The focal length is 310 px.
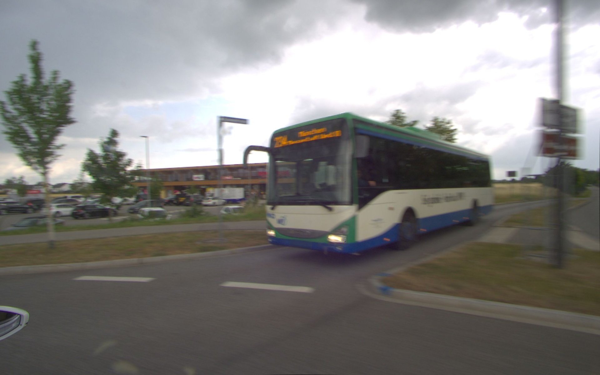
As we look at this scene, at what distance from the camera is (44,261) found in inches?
270

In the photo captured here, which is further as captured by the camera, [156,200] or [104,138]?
[156,200]

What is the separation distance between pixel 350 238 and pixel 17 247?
31.2 ft

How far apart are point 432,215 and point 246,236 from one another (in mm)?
5973

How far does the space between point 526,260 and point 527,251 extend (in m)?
0.51

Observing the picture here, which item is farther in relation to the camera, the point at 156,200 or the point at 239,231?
the point at 156,200

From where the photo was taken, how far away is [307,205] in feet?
21.4

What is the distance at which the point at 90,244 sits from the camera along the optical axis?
9.15 meters

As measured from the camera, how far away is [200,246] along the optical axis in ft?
26.9

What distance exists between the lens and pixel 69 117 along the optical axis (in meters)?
8.23

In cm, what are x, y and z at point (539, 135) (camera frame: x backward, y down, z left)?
(-545, -98, -425)

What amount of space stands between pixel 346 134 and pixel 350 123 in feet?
0.87

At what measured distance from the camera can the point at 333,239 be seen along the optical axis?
6098mm

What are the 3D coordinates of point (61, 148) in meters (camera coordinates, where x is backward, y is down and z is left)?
(-8.70, -1.21, 6.77)

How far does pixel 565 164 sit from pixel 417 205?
3.27m

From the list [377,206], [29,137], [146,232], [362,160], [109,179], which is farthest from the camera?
[109,179]

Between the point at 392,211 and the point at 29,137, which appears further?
the point at 29,137

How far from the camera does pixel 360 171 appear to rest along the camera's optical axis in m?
6.05

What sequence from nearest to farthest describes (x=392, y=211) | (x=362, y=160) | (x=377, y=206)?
1. (x=362, y=160)
2. (x=377, y=206)
3. (x=392, y=211)

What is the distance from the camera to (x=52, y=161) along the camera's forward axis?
8.37 m

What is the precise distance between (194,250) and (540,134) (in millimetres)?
7810

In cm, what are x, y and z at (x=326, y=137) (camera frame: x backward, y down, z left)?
(-641, -112, -54)

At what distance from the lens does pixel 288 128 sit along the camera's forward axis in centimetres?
727
